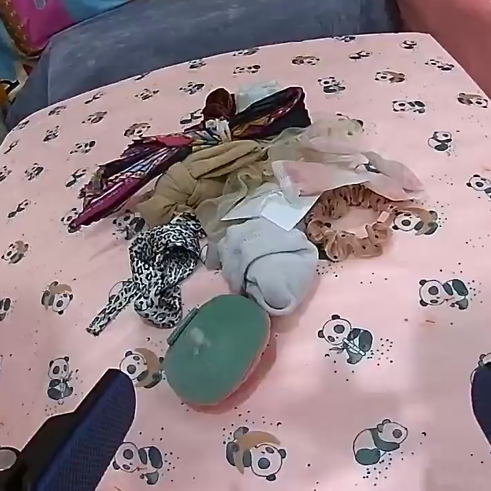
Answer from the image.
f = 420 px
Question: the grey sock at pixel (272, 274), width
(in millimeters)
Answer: That'd be about 71 mm.

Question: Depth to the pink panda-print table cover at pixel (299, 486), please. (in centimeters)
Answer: Around 21.1 cm.

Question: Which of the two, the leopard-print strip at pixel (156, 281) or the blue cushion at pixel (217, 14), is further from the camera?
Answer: The blue cushion.

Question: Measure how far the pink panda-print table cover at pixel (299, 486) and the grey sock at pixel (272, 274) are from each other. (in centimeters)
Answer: My estimate is 13.0 cm.

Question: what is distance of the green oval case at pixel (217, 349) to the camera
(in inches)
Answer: Roughly 9.2 in.

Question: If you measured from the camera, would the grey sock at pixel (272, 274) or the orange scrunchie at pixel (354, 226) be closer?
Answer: Closer: the grey sock

